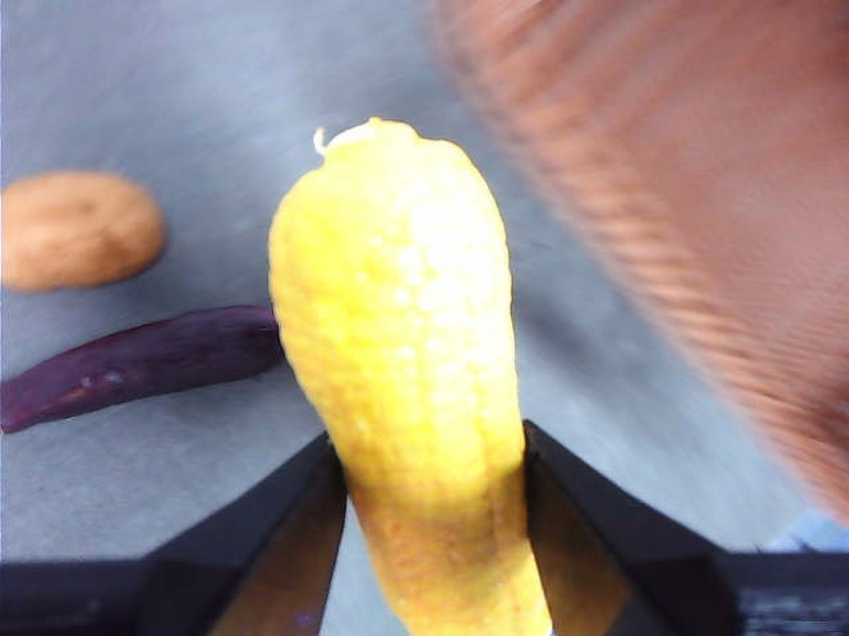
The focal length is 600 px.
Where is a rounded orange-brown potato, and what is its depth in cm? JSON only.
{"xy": [81, 228], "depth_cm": 31.7}
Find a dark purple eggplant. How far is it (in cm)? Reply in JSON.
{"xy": [193, 350], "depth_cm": 31.9}
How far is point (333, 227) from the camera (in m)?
0.122
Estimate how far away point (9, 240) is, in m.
0.310
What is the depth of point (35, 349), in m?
0.337
